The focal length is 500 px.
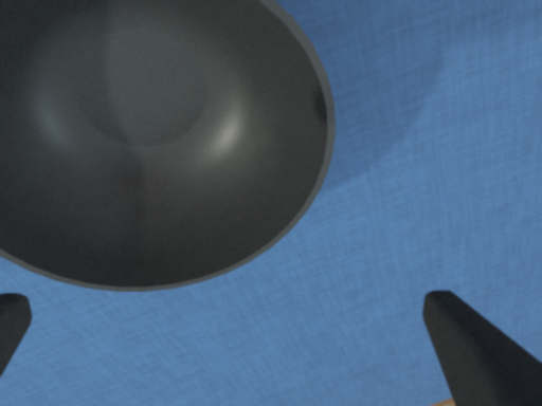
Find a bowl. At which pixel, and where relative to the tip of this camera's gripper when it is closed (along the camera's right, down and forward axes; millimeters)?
(156, 137), offset (-42, -53, 111)

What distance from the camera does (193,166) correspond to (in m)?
0.232

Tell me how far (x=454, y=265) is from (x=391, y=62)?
169 mm

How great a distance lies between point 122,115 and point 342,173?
0.117 m

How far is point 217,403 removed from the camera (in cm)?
39.3

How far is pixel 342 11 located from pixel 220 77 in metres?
0.058

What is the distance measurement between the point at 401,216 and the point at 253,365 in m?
0.161

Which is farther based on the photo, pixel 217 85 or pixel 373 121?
pixel 373 121

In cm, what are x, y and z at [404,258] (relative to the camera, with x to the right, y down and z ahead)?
(8.7, 3.6, 32.2)

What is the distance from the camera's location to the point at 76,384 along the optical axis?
1.114ft

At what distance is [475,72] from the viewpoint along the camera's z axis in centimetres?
24.1

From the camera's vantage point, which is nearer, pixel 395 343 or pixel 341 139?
pixel 341 139

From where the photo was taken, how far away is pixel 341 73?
0.227 meters

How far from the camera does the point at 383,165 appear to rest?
0.268 metres

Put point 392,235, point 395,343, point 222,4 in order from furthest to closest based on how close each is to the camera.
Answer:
point 395,343
point 392,235
point 222,4

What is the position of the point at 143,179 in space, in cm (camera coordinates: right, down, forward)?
(-5.9, -1.1, 23.1)

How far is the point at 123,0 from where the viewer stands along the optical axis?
18.2cm

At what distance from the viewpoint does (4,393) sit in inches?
13.01
